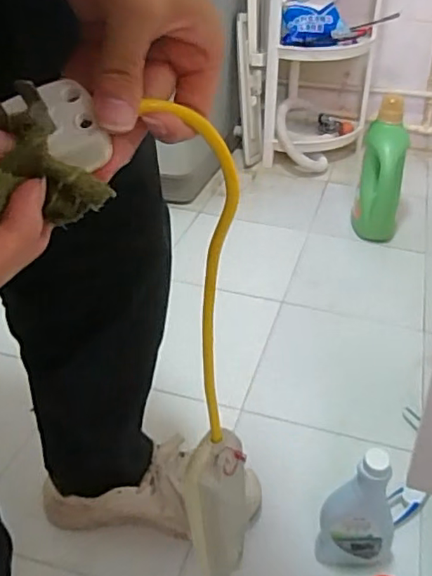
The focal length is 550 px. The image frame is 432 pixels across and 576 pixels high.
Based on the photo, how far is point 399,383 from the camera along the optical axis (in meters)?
1.029

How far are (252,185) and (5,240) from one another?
5.002 ft

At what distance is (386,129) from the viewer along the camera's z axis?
50.83 inches

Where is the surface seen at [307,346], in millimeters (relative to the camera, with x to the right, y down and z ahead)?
(195, 109, 1142)

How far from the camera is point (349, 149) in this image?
181.9 cm

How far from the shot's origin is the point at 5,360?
3.205 ft

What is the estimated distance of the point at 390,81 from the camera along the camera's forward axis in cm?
175.9

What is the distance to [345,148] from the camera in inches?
71.30

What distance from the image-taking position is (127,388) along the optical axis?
707 millimetres

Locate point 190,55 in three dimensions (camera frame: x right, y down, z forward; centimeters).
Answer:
(-1.2, -12.3, 27.5)

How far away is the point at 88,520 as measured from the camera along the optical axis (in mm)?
812

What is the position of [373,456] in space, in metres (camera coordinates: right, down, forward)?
(0.190, 0.192, 0.663)

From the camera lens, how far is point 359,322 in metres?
1.190
